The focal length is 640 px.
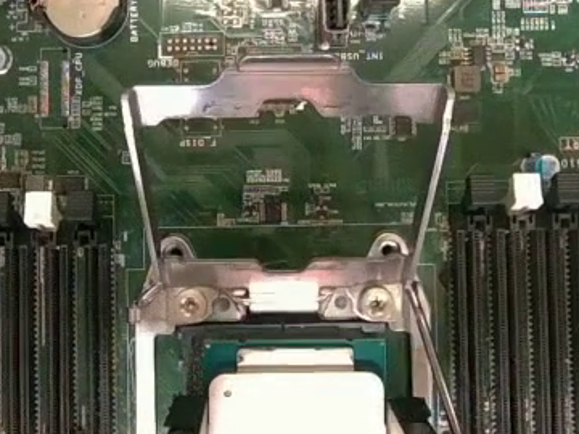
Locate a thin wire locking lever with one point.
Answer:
(436, 375)

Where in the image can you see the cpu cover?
(287, 89)

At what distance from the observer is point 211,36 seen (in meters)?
0.165

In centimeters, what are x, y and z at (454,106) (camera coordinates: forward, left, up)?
(16.7, -4.3, 2.9)

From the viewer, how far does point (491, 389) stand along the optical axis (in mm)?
167

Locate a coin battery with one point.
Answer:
(82, 0)

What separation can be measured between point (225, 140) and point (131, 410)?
73mm

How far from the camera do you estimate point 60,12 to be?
0.517 feet

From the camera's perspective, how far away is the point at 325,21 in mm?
153

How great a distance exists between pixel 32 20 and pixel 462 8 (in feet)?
0.374

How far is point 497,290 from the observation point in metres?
0.166

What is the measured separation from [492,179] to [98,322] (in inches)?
4.09

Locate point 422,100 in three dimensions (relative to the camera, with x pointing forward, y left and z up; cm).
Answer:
(16.7, -3.5, 3.1)

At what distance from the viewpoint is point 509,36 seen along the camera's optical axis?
16.8 centimetres

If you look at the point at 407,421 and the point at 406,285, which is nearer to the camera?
the point at 407,421

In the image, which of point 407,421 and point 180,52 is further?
point 180,52

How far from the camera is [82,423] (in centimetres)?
16.4

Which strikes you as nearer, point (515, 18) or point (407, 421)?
point (407, 421)

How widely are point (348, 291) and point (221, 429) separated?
0.045 metres

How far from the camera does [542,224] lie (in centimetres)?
16.4
